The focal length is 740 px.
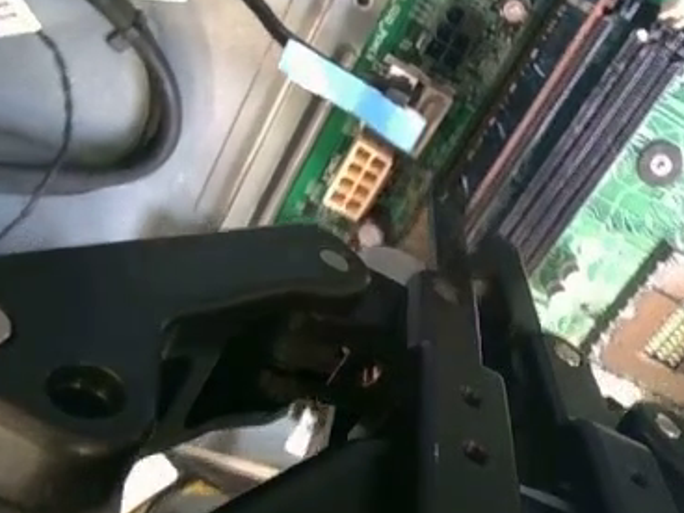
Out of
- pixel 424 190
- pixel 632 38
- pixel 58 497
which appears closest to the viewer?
pixel 58 497

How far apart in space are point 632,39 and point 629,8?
11mm

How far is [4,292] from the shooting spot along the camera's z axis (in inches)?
3.06

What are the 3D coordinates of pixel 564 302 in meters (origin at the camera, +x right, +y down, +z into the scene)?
(0.063, 0.013, 0.202)

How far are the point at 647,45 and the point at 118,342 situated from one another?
139 mm

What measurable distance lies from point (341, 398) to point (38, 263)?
0.047 m

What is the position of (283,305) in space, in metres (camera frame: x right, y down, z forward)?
(-0.008, 0.007, 0.100)

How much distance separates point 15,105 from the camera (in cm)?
20.9

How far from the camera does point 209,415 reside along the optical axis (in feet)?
0.332

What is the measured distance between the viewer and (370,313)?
110 mm

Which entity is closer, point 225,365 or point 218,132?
point 225,365

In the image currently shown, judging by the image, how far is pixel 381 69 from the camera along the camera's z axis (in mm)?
180

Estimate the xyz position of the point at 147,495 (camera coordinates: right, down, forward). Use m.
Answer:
(-0.055, 0.068, 0.215)

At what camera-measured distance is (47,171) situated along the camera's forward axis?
0.200 metres

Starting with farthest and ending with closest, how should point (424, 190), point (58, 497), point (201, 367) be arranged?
point (424, 190), point (201, 367), point (58, 497)

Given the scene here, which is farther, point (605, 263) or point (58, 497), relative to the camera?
point (605, 263)

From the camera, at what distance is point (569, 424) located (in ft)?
0.311

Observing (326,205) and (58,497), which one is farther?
(326,205)

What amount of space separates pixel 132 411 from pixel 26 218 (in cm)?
17.0

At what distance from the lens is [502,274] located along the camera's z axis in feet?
0.450

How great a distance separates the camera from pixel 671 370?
0.682ft

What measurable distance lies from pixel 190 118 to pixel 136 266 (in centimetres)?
12.2
